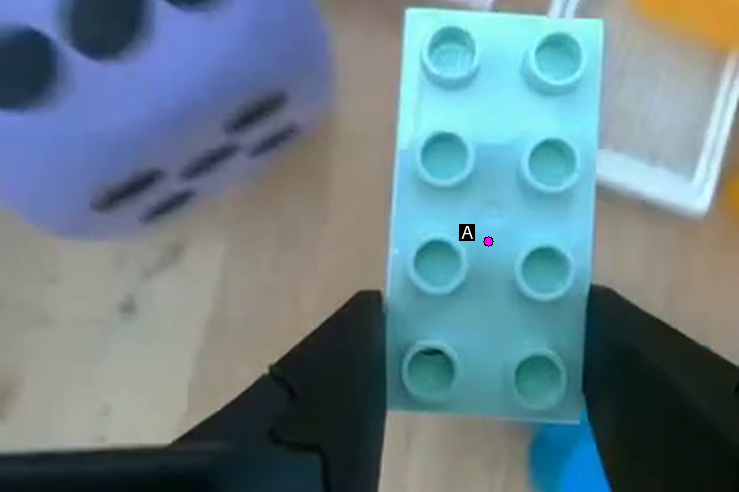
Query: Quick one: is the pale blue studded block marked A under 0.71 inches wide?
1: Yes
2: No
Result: 2
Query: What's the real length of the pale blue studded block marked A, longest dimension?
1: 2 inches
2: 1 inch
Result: 1
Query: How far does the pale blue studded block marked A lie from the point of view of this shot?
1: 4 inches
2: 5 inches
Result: 1
